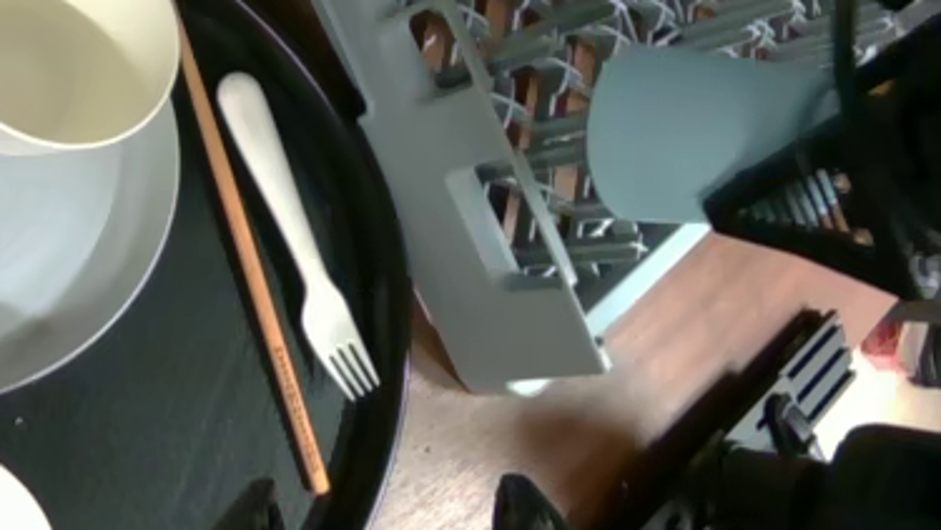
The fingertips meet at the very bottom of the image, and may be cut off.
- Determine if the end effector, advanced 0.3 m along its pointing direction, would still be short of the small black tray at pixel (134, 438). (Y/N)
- N
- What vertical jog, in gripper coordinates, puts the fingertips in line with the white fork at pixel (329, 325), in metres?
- down 0.139 m
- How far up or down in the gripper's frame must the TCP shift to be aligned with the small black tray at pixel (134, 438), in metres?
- down 0.156 m
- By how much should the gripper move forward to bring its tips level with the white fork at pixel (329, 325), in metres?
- 0.259 m
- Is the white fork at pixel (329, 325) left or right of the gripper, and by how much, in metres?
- left 0.031 m
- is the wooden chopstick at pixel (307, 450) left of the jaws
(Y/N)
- Y
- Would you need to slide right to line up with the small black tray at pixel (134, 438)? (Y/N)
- N
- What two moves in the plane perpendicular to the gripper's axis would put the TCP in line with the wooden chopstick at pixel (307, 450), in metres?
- left 0.041 m and down 0.187 m
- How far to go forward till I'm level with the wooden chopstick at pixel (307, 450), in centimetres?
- 22.5 cm
